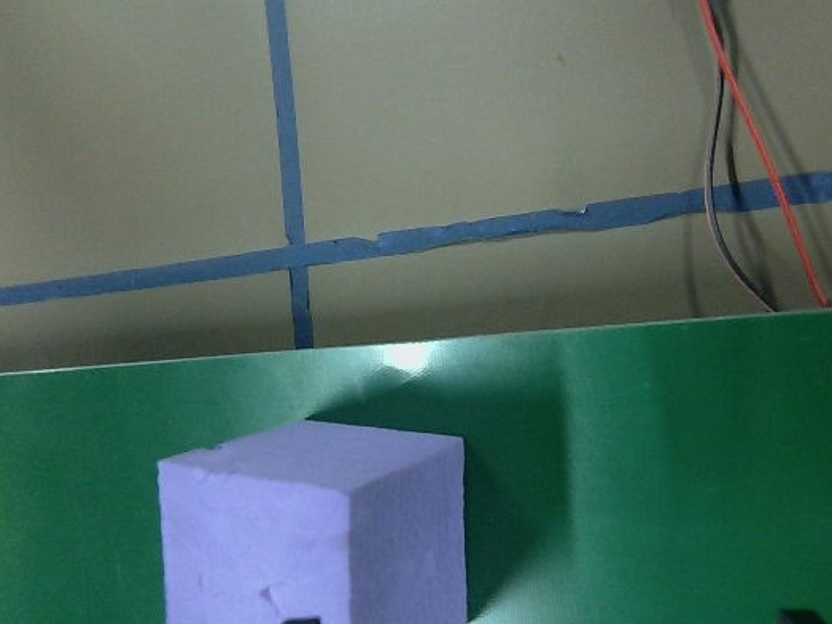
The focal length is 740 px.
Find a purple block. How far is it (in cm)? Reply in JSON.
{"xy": [307, 518], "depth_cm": 18.1}
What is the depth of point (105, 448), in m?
0.280
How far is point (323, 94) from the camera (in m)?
0.315
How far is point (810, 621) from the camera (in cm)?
13.8
